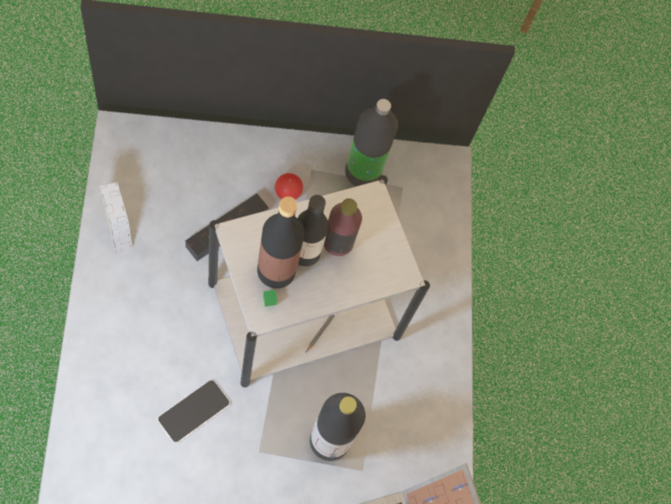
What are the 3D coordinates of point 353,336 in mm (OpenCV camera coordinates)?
(40, 188, 2354)

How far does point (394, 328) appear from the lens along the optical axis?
7.787 ft

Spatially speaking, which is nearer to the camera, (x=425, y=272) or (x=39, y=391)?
(x=425, y=272)

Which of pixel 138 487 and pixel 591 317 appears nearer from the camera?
pixel 138 487

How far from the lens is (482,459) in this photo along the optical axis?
3098 mm

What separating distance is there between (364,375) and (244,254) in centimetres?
45.5

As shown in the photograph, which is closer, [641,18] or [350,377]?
[350,377]

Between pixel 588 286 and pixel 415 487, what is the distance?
136.0cm

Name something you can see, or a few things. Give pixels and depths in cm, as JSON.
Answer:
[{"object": "phone", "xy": [193, 411], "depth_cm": 225.6}]

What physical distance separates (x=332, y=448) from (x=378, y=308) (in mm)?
377

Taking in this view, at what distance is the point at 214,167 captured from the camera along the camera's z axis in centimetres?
249.2

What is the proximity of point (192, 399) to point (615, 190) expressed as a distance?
71.70 inches

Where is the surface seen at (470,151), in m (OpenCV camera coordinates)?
(0.330, -0.246, 2.591)

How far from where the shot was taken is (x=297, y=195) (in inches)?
96.17

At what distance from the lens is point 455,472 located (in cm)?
213.5

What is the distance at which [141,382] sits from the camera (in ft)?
7.464

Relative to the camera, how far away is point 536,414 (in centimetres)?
317.0

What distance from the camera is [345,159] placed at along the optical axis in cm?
254.2
